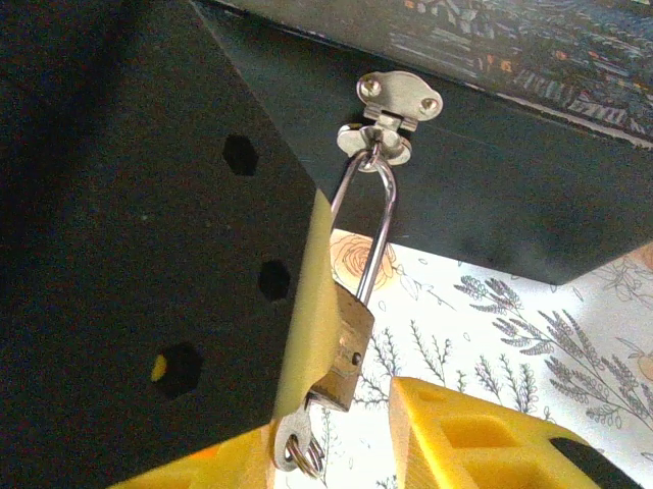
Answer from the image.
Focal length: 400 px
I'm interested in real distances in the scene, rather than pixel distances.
Prompt: dist the spot at (575, 414) to the spot at (345, 468)?
Response: 9.9 cm

Prompt: Checking: how far is the spot at (512, 314) from my camera right now?
Response: 17.4 cm

Prompt: Let me know the depth of the spot at (252, 208).
Response: 5.2 cm

Prompt: At what distance from the camera does the spot at (345, 468) appear?
Response: 13.1 cm

Prompt: Could you estimate how far the spot at (389, 375) is from the camera?
Response: 14.9 cm

Prompt: Please report the distance between the lens and the spot at (309, 247).
Response: 6.1 cm

